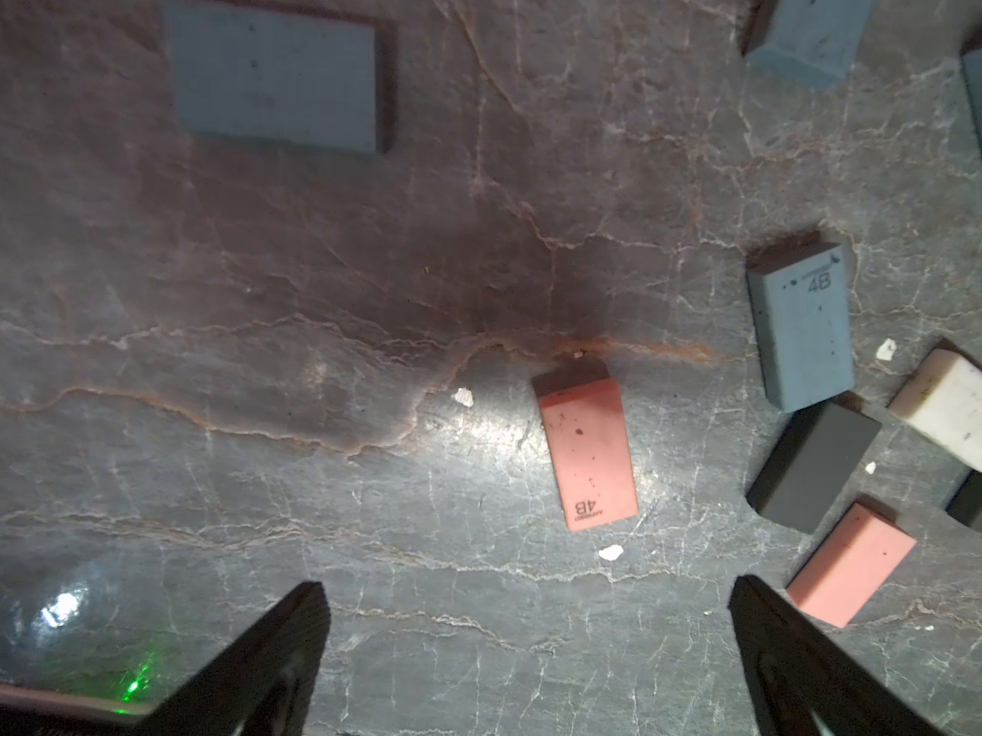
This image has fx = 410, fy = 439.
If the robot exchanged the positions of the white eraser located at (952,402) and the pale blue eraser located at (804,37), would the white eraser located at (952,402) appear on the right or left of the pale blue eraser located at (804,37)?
Left
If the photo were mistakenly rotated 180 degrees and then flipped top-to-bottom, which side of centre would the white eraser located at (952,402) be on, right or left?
Left
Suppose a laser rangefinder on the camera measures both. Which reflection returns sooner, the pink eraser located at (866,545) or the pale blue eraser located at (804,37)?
The pale blue eraser
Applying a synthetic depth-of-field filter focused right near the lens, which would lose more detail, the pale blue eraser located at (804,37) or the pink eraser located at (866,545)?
The pink eraser
